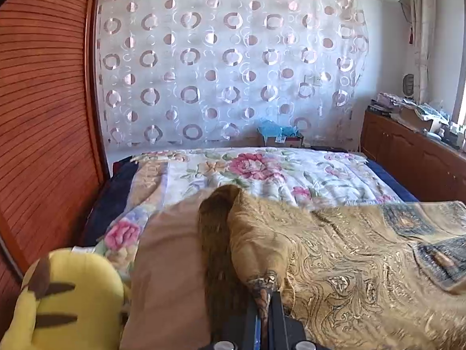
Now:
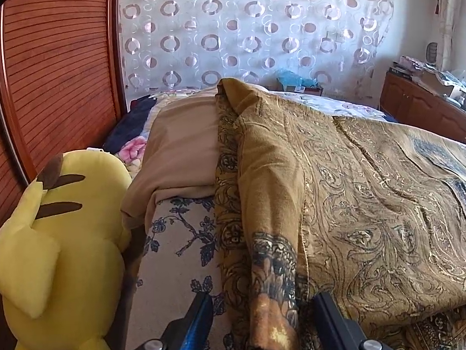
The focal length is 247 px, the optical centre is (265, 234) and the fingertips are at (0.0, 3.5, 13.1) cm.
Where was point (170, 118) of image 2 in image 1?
[153, 251]
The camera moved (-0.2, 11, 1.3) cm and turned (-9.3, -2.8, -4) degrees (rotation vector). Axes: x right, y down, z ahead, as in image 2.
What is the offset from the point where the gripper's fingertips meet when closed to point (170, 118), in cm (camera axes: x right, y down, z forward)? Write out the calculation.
Same point in image 1: (153, 251)
Lens distortion: too large to triangulate
Depth ≈ 26.2 cm
Right of the camera ≈ -11.6 cm
Down from the camera ≈ -14.3 cm
Offset = (right, down, depth) - fingertips = (-11.6, -14.3, 26.2) - (0.0, 3.5, 13.1) = (-11.6, -17.8, 13.1) cm
If I closed now, would that point be between the fingertips? no
